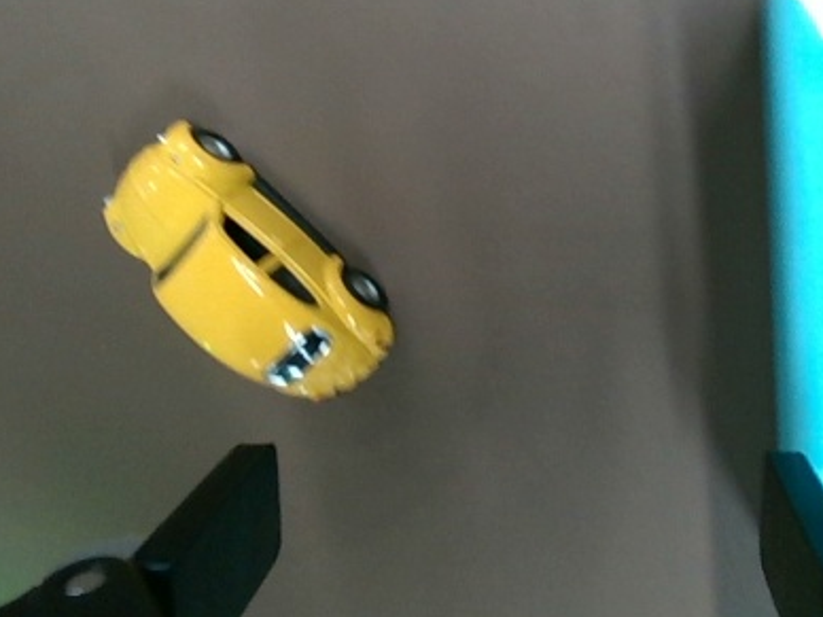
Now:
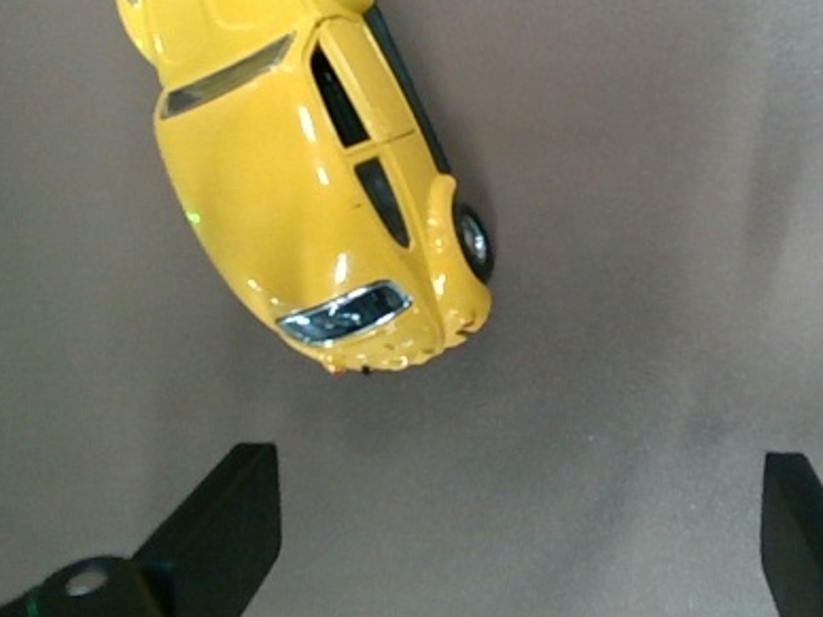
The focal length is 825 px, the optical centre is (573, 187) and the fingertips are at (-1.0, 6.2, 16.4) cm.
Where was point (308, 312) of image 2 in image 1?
[279, 366]
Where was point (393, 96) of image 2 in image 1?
[282, 223]
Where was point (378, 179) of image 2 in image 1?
[286, 275]
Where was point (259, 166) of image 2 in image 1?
[220, 294]
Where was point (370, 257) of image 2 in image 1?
[297, 320]
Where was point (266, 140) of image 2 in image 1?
[217, 279]
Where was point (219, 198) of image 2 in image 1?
[206, 320]
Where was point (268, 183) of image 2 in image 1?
[228, 302]
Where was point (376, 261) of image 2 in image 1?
[302, 321]
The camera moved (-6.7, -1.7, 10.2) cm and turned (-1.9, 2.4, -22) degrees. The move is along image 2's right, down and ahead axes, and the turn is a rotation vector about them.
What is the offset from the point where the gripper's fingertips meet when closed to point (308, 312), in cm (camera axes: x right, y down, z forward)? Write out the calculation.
Match in image 1: (279, 366)
Lens distortion: small
Corrected for the turn = (279, 366) rotated by (1.9, -2.4, 22) degrees = (200, 210)
Shift in x = 200 - 308 = -108 px
Pixels from centre = 200 - 573 = -373 px
Depth = (focal length · move right - pixels from centre · move ahead) / shift = (825 · (-6.7) - (-373) · 10.2) / (-108) = (-5527.5 - (-3804.6)) / (-108) = -1722.9 / (-108) = 16.0 cm
Right of the camera = (x - centre x) · depth / focal length = (308 - 573) · 16.0 / 825 = -5.1 cm
Down from the camera = (y - centre y) · depth / focal length = (312 - 187) · 16.0 / 825 = 2.4 cm
From the fingertips = (right, down, depth) - fingertips = (-5.1, 2.4, 16.0) - (-1.0, 6.2, 16.4) = (-4.1, -3.8, -0.4) cm
Would closing now pinch that exact spot? no
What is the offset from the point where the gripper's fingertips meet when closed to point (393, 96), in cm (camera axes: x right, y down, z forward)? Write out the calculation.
Match in image 1: (282, 223)
Lens distortion: small
Corrected for the turn = (282, 223) rotated by (1.9, -2.4, 22) degrees = (256, 76)
Shift in x = 256 - 393 = -137 px
Pixels from centre = 256 - 573 = -317 px
Depth = (focal length · move right - pixels from centre · move ahead) / shift = (825 · (-6.7) - (-317) · 10.2) / (-137) = (-5527.5 - (-3233.4)) / (-137) = -2294.1 / (-137) = 16.7 cm
Right of the camera = (x - centre x) · depth / focal length = (393 - 573) · 16.7 / 825 = -3.6 cm
Down from the camera = (y - centre y) · depth / focal length = (96 - 187) · 16.7 / 825 = -1.8 cm
From the fingertips = (right, down, depth) - fingertips = (-3.6, -1.8, 16.7) - (-1.0, 6.2, 16.4) = (-2.6, -8.0, 0.3) cm
Would closing now pinch that exact spot? no
